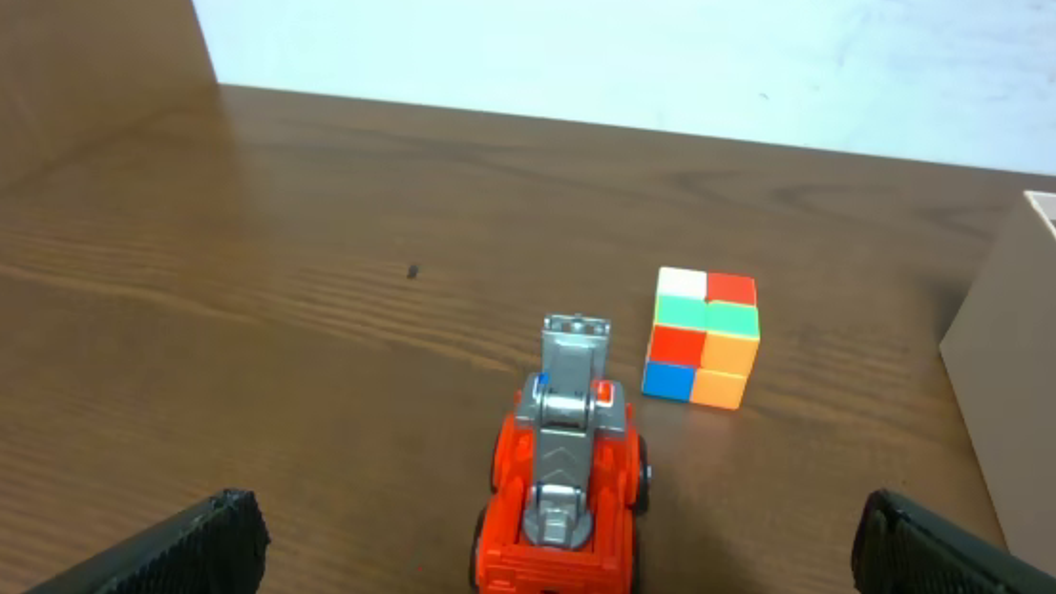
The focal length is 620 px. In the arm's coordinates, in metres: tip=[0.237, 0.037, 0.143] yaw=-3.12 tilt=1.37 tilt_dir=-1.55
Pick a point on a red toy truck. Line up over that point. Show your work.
Red toy truck: at (568, 501)
Where the gripper would land: below the picture
Offset right in the picture ≈ 0.010 m
Offset up in the picture ≈ 0.072 m
Picture right, in the arm's axes = (cos(yaw), sin(yaw)) = (cos(-3.12), sin(-3.12)) = (-1.000, -0.022)
Picture up, in the arm's axes = (-sin(yaw), cos(yaw)) = (0.022, -1.000)
Move = offset right * picture right + offset up * picture up = 0.010 * (-1.000, -0.022) + 0.072 * (0.022, -1.000) = (-0.008, -0.072) m
New position = tip + move = (0.237, 0.037) + (-0.008, -0.072) = (0.229, -0.035) m
Distance to move = sqrt((-0.008)^2 + (-0.072)^2) = 0.072 m
Already lined up (within 0.02 m)? 0.072 >= 0.02, so no
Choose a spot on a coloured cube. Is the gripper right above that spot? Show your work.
Coloured cube: at (701, 335)
Where the gripper would land: below the picture
Offset right in the picture ≈ 0.075 m
Offset up in the picture ≈ 0.168 m
Picture right, in the arm's axes = (cos(yaw), sin(yaw)) = (cos(-3.12), sin(-3.12)) = (-1.000, -0.022)
Picture up, in the arm's axes = (-sin(yaw), cos(yaw)) = (0.022, -1.000)
Move = offset right * picture right + offset up * picture up = 0.075 * (-1.000, -0.022) + 0.168 * (0.022, -1.000) = (-0.071, -0.170) m
New position = tip + move = (0.237, 0.037) + (-0.071, -0.170) = (0.166, -0.133) m
Distance to move = sqrt((-0.071)^2 + (-0.170)^2) = 0.184 m
Lined up (within 0.02 m)? 0.184 >= 0.02, so no
